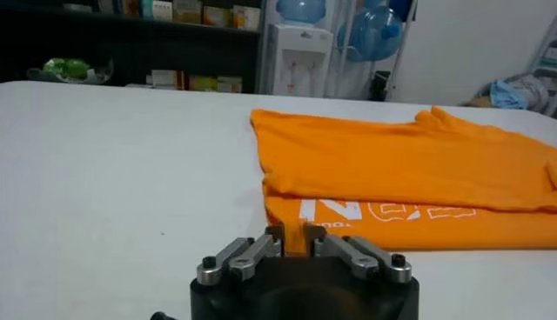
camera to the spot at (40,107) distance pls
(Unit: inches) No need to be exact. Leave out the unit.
17
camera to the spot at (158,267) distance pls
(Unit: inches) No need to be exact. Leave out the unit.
8
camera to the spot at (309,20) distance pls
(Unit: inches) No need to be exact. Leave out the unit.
59
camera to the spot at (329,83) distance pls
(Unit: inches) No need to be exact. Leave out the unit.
77
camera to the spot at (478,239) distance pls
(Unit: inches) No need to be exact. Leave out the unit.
10
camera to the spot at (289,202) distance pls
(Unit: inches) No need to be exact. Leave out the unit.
11
